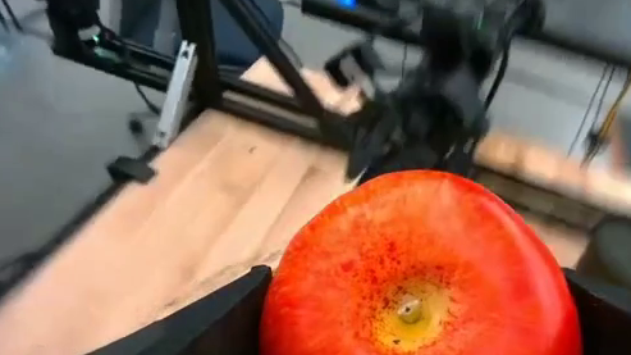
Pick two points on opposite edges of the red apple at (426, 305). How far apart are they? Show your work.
Actual span ≈ 6.3 cm
Opposite edges: (265, 305), (572, 305)
Span in pixels = 572 - 265 = 307 px
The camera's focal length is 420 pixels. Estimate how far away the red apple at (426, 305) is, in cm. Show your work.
Distance = focal length × actual span / span in pixels = 420 × 6.3 / 307 = 8.6 cm
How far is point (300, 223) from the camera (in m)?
0.541
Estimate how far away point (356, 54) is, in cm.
37.5
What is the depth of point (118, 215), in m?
0.502
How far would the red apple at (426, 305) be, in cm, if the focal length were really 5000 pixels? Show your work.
Distance = focal length × actual span / span in pixels = 5000 × 6.3 / 307 = 102.6 cm
